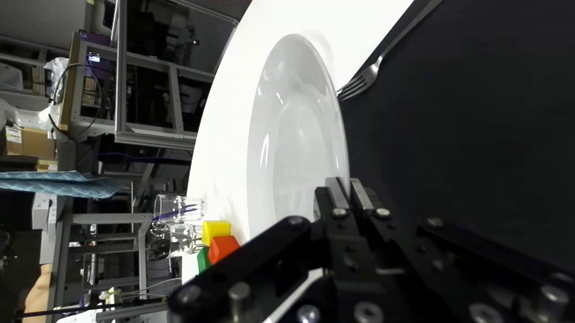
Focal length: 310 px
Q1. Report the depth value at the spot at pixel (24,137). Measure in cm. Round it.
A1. 269cm

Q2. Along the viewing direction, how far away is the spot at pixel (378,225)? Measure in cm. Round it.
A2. 12cm

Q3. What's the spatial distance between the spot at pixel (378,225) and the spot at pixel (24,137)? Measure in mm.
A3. 3456mm

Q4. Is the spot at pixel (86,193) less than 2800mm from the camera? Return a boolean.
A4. true

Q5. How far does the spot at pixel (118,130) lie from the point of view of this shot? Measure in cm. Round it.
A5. 137cm

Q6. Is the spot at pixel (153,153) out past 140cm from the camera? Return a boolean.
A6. true

